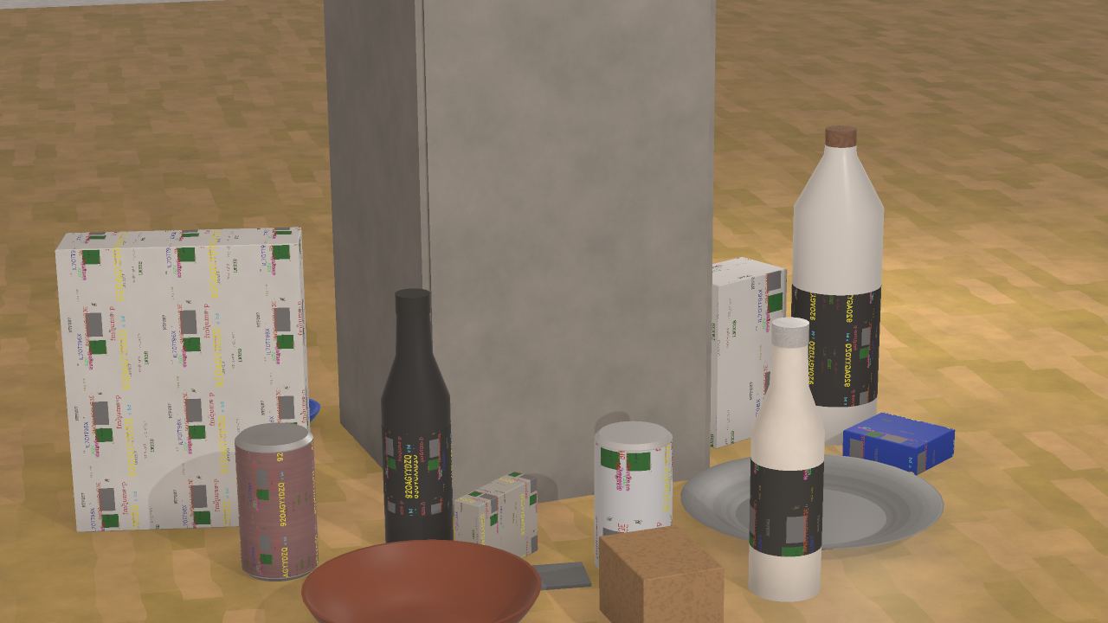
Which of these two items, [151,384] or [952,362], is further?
[952,362]

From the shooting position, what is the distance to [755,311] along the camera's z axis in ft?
6.819

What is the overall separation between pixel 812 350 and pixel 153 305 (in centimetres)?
65.0

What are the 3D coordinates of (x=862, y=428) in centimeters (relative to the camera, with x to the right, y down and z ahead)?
(30.1, 11.4, 205.3)

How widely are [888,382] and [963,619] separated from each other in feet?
1.995

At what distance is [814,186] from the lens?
204.6cm

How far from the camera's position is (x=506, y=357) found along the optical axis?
1898 millimetres

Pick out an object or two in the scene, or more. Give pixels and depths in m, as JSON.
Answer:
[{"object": "plate", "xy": [850, 501], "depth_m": 1.936}, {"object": "bottle", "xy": [840, 284], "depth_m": 2.045}]

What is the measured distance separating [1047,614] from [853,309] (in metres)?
0.442

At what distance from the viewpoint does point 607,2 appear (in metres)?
1.845

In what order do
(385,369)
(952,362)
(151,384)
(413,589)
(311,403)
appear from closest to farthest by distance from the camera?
(413,589)
(151,384)
(385,369)
(311,403)
(952,362)

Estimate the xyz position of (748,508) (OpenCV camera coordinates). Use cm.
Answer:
(17.7, 18.0, 192.1)

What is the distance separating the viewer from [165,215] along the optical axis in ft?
10.012

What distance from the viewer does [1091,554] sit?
71.75 inches

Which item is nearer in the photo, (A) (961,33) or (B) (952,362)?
(B) (952,362)

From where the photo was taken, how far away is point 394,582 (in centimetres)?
173.4

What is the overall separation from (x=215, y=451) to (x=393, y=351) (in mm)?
193

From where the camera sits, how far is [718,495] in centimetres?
193.4
